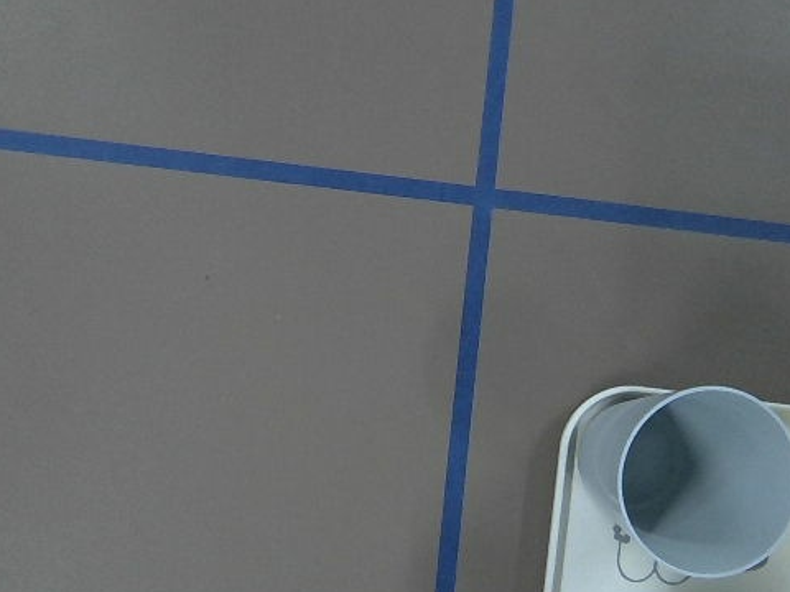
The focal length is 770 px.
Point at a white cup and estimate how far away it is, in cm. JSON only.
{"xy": [697, 466], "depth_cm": 38.1}
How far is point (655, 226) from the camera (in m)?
0.395
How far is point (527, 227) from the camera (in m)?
0.390
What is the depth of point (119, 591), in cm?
37.2
